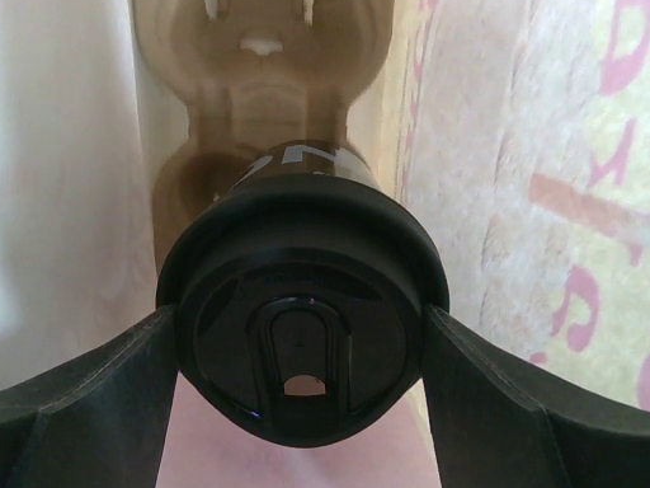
- Euclidean point (67, 467)–the coffee cup at (278, 234): 0.07 meters
- straight-line distance point (113, 482) to point (425, 325): 0.08 meters
- estimated depth of the coffee cup at (278, 234): 0.13 meters
- more distant of point (67, 467) / point (206, 318): point (206, 318)
- camera proximity point (113, 482) vs point (328, 281): point (113, 482)
- depth at point (425, 325): 0.14 meters
- point (252, 257) camera depth: 0.12 meters
